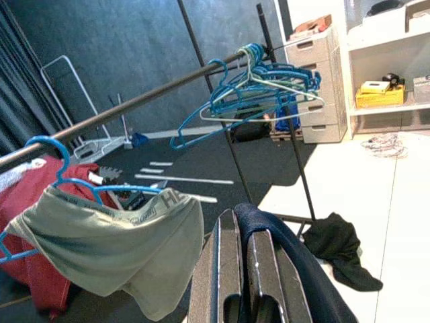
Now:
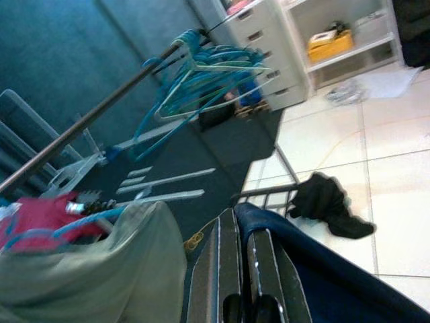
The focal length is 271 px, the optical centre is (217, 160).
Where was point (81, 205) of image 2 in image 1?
[101, 178]
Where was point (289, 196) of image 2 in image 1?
[301, 229]
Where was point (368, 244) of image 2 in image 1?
[371, 300]
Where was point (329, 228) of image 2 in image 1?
[333, 272]
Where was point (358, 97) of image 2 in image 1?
[395, 153]
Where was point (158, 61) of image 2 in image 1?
[221, 63]
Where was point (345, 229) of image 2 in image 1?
[350, 278]
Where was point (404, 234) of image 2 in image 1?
[413, 303]
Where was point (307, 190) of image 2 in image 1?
[322, 227]
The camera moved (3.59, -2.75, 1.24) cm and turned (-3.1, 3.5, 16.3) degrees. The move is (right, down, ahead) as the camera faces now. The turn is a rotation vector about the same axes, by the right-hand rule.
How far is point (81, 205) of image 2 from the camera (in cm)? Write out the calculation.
In image 1: (101, 178)
Lens distortion: small
With the camera's turn undone = (101, 178) rotated by (3.1, -3.5, -16.3) degrees = (90, 199)
Disparity in x = 90 - 81 = 9 px, too small to triangulate
Depth by eye ≈ 141.5 cm
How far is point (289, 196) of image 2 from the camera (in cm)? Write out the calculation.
In image 1: (301, 229)
Lens distortion: small
With the camera's turn undone = (301, 229) rotated by (3.1, -3.5, -16.3) degrees = (296, 189)
Disparity in x = 296 - 289 = 7 px, too small to triangulate
Depth by eye ≈ 120.7 cm
